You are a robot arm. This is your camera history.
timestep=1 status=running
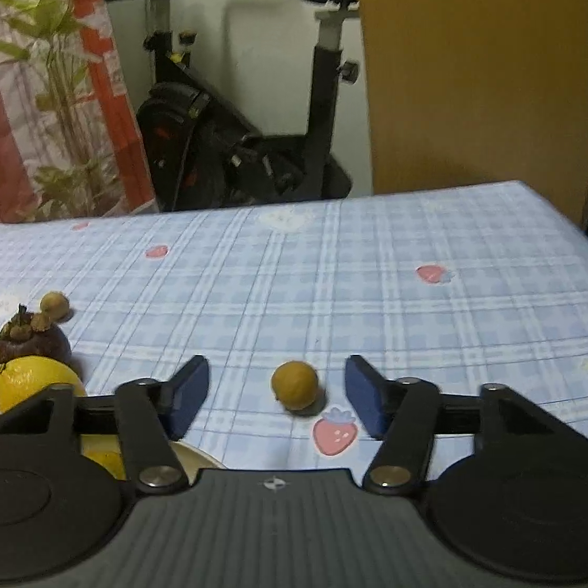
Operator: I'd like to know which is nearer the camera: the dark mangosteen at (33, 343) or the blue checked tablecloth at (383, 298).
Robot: The dark mangosteen
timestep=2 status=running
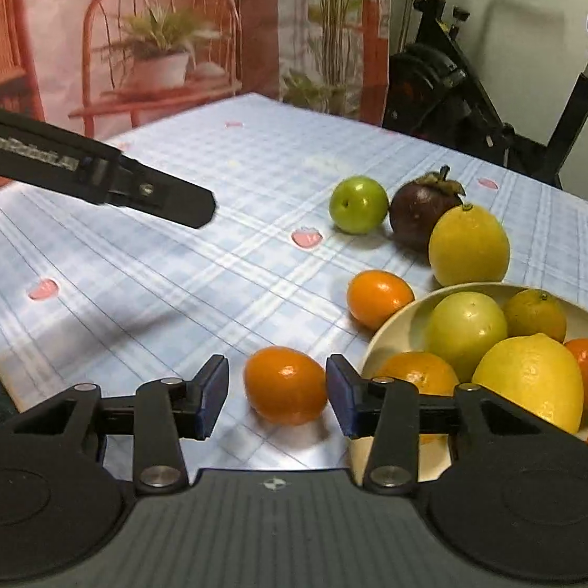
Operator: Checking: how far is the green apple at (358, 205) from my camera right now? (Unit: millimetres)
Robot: 269 mm
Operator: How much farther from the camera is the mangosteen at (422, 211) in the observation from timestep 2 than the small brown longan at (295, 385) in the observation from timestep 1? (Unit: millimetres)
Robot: 48 mm
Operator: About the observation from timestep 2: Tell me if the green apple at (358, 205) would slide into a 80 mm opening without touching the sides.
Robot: Yes
